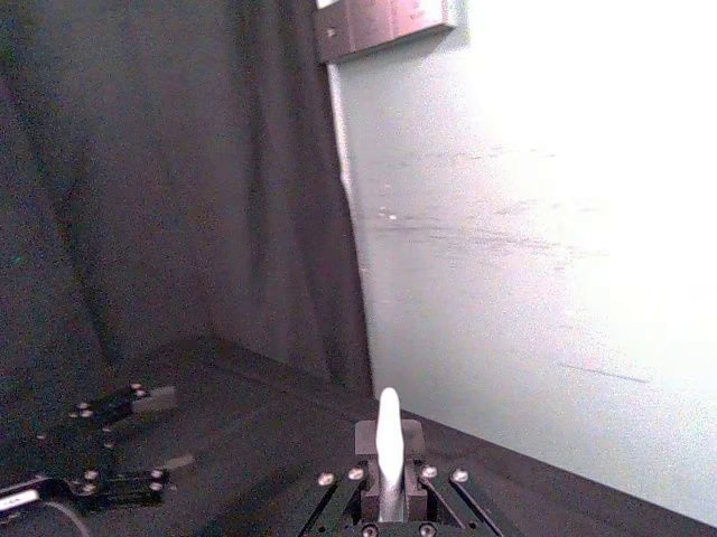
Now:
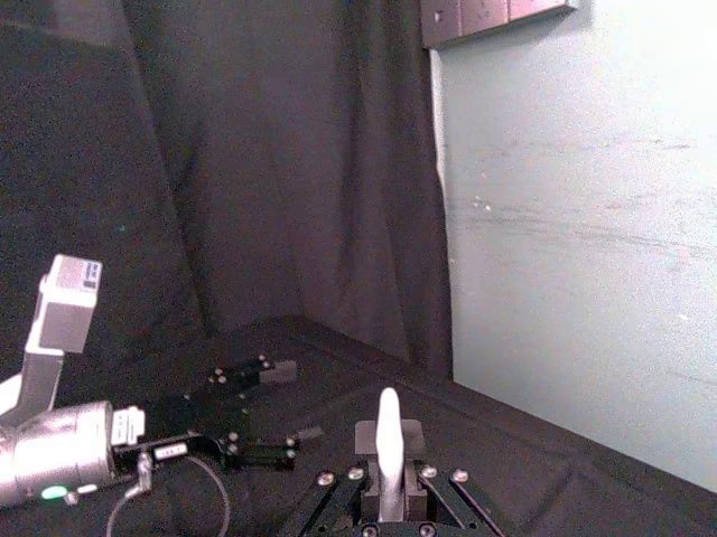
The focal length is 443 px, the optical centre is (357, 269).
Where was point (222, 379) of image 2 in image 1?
[86, 414]
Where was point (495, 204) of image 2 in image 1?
[399, 213]
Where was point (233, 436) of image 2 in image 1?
[91, 475]
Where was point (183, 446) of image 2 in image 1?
[31, 493]
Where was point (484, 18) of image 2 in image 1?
[373, 34]
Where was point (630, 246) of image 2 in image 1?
[519, 249]
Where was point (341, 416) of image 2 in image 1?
[238, 438]
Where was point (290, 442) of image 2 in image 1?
[157, 474]
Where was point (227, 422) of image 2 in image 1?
[86, 460]
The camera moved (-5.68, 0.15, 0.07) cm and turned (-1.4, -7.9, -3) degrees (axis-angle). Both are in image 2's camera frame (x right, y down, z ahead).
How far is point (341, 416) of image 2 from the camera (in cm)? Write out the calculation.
In image 1: (238, 438)
Lens distortion: small
With the camera's turn undone = (238, 438) rotated by (1.4, 7.9, 3) degrees = (294, 417)
Shift in x = 294 - 341 = -47 px
Pixels from centre = 294 - 357 = -63 px
Depth = (focal length * move right - pixels from centre * move ahead) / shift = (443 * (-5.68) - (-63) * 0.07) / (-47) = (-2516.24 - (-4.41)) / (-47) = -2511.83 / (-47) = 53.4 cm
